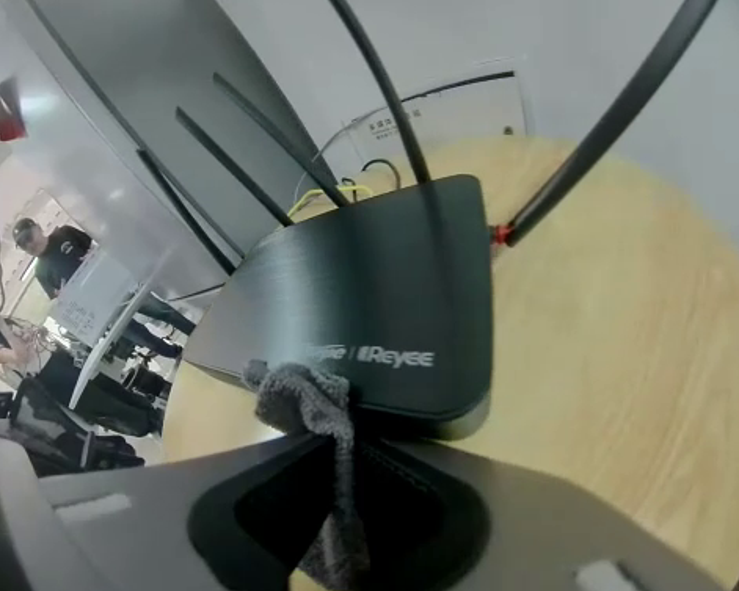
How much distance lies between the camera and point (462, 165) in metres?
0.274

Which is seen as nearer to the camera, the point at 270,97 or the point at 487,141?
the point at 487,141

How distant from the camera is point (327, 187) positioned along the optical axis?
0.221 meters

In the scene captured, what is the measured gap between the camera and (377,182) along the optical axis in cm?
34.7

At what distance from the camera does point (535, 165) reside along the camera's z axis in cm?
21.4

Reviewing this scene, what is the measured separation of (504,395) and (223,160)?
1.031 feet

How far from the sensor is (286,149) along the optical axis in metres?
0.197

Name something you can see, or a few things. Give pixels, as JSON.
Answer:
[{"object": "grey cloth", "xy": [308, 397]}]

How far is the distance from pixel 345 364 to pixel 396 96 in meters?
0.185

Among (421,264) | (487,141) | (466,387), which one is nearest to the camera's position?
(466,387)

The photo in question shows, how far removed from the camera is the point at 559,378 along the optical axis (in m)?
0.097

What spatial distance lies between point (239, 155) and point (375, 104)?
32.6 cm

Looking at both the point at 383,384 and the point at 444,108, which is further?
the point at 444,108

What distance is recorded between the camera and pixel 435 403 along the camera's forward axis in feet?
0.244

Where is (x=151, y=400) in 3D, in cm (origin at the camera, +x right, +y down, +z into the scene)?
(-60.3, 28.7, 46.1)

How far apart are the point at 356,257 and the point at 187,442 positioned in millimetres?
228

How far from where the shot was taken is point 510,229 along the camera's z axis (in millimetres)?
133

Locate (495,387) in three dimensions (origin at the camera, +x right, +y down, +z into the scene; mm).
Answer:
(64, 45, 108)
